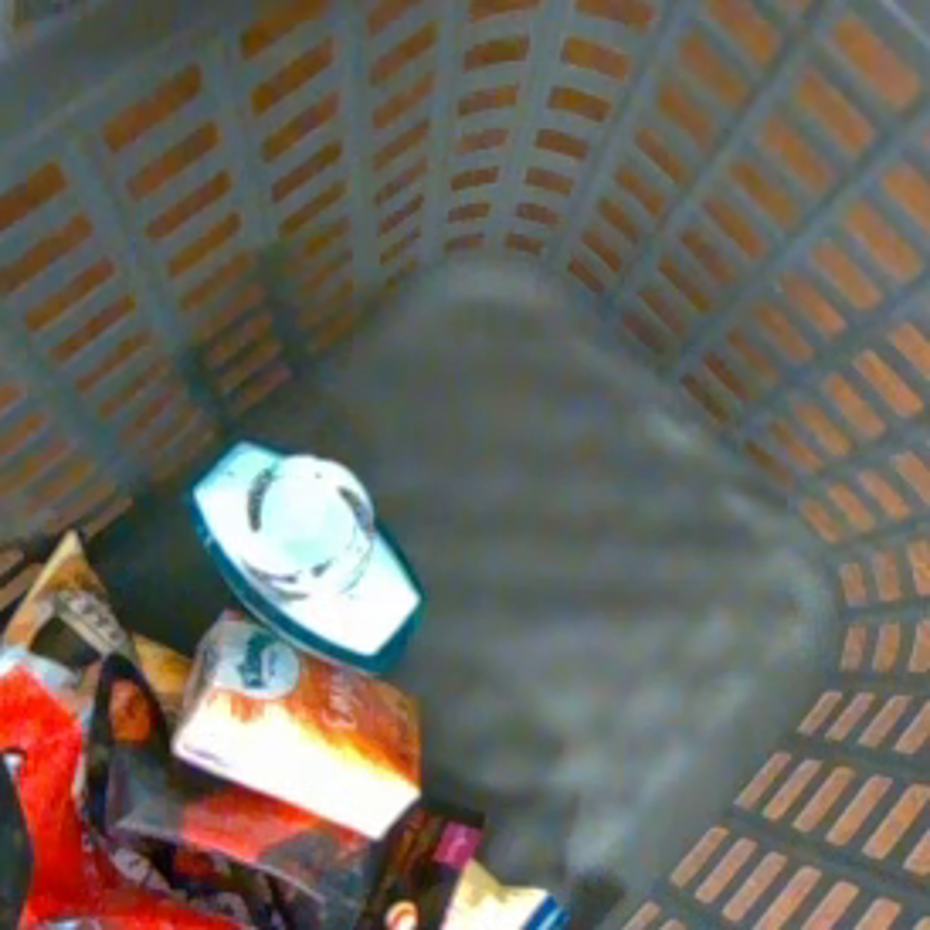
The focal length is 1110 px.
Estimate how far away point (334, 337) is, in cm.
42.1
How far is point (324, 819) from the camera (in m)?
0.354
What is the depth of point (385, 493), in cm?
42.8
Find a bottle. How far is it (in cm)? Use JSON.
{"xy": [303, 551], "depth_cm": 24.8}
